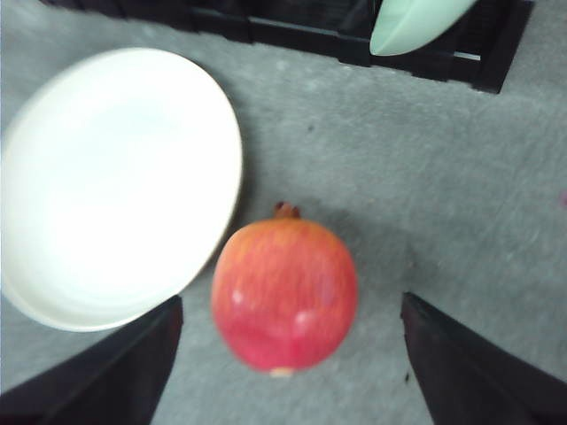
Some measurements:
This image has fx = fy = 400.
Is pixel (123,225) farther from the camera than pixel (553,140), or is it the other way around? Answer in a sentence.
Pixel (123,225) is the more distant one.
Guess how far pixel (389,262) is from the lens. [millimetres] Answer in a sentence.
Its depth is about 241 mm.
Looking at this photo, what's the depth of pixel (345,348)? [millimetres] Answer in a sentence.
Its depth is about 235 mm.
I want to know how far pixel (14,255) is from the camera. [millimetres] Tell me briefly.
Looks like 293 mm.
Let me know the depth of pixel (435,239). [millimetres] Tell me briefly.
Depth: 238 mm.
Range to pixel (546,98)? [millimetres] Answer in a sentence.
I'd say 242 mm.
